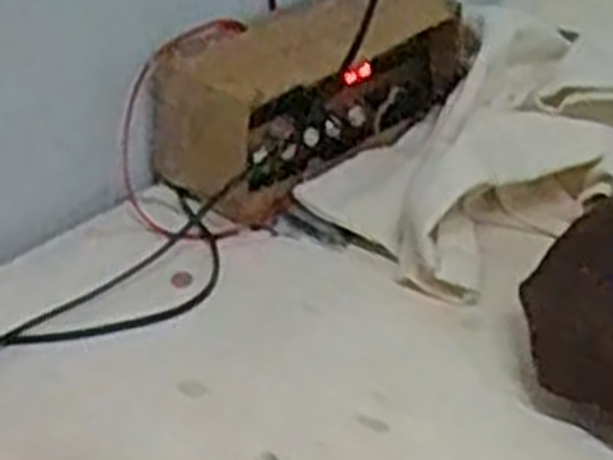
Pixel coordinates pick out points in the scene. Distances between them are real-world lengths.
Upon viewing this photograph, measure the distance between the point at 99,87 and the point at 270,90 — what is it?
90 millimetres

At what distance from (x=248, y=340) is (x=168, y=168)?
139 millimetres

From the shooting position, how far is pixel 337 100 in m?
0.66

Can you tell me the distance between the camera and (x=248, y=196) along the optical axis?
614mm

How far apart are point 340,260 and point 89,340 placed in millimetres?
134

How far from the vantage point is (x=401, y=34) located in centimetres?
65.7

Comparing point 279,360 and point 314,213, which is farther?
point 314,213

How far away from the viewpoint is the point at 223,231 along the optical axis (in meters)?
0.61

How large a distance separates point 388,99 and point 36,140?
0.20 metres

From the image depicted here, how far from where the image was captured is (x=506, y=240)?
0.59 meters

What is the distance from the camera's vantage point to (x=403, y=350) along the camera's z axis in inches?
21.31

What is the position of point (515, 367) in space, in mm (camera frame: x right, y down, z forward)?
(95, 63, 535)

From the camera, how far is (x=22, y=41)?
1.870 ft

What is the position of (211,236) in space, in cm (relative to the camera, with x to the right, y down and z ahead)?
(-4.8, 0.3, 60.4)

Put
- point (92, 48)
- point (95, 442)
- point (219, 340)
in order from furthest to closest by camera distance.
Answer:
point (92, 48) → point (219, 340) → point (95, 442)

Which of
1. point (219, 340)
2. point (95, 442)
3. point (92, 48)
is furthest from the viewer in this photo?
point (92, 48)

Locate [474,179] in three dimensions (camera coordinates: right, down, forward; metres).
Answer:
(0.080, -0.024, 0.563)

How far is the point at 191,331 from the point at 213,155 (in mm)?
104

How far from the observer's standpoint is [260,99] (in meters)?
0.59

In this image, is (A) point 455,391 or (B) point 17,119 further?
(B) point 17,119

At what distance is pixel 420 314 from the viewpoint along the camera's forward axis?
1.842ft

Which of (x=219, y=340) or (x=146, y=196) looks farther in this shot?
(x=146, y=196)
